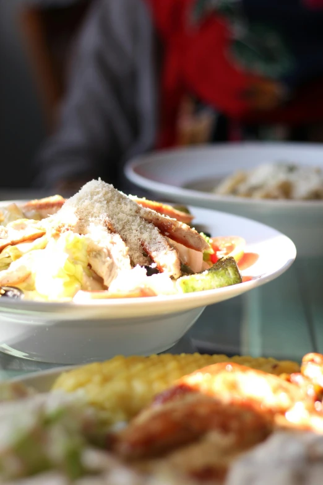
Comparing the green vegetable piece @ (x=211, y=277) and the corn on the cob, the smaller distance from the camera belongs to the corn on the cob.
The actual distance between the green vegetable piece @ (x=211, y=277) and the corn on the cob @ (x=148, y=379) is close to 0.108 meters.
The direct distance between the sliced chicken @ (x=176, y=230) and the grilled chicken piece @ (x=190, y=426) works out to 0.217 meters.
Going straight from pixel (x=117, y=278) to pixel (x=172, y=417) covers 0.151 meters.
